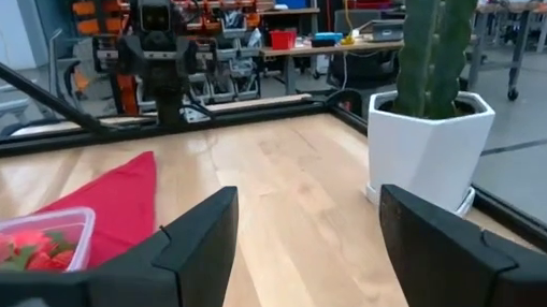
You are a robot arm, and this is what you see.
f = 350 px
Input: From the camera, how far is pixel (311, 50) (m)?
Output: 2.58
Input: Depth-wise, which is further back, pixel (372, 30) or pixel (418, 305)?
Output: pixel (372, 30)
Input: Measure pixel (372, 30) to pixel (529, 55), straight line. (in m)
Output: 4.06
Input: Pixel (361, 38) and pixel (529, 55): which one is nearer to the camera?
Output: pixel (361, 38)
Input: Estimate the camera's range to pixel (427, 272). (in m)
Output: 0.08
